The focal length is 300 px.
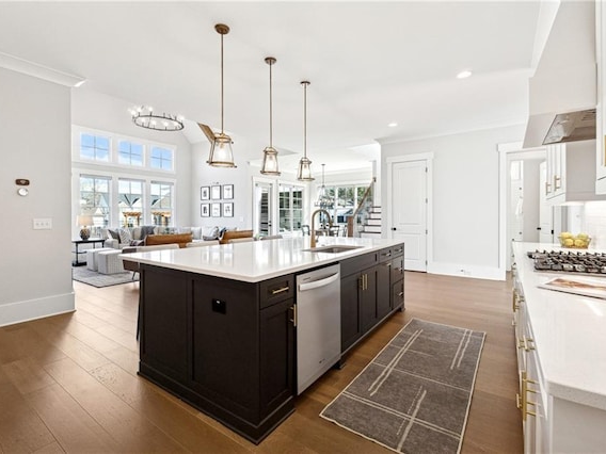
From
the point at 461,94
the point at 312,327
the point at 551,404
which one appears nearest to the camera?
the point at 551,404

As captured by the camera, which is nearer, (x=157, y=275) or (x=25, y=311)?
(x=157, y=275)

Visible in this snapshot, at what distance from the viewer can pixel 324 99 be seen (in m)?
4.12

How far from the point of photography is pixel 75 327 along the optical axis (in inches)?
125

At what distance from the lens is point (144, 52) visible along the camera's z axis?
2.93 meters

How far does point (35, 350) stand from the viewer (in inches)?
103

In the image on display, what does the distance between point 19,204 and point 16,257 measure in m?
0.59

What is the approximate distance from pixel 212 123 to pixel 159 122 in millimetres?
2763

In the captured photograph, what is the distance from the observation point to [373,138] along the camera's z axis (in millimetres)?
6154

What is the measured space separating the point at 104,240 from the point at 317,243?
654 centimetres

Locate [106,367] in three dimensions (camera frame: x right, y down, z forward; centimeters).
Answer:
(-155, 110, 235)

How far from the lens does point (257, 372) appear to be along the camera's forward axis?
158 centimetres

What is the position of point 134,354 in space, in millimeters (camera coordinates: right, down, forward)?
(-1448, 1099, 2583)

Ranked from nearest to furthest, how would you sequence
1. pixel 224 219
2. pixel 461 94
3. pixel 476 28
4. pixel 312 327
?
pixel 312 327
pixel 476 28
pixel 461 94
pixel 224 219

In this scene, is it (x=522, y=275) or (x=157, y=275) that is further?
(x=157, y=275)

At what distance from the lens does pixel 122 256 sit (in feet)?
8.21

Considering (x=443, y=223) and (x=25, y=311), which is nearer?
(x=25, y=311)

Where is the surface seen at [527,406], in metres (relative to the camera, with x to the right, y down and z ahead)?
(0.81, 0.65, 1.09)

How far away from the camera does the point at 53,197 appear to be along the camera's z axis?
11.7 feet

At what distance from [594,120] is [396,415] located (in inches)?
81.2

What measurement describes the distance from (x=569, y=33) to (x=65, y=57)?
4.12 meters

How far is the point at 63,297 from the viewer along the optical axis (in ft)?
11.9

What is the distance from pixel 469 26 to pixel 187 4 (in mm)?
2286
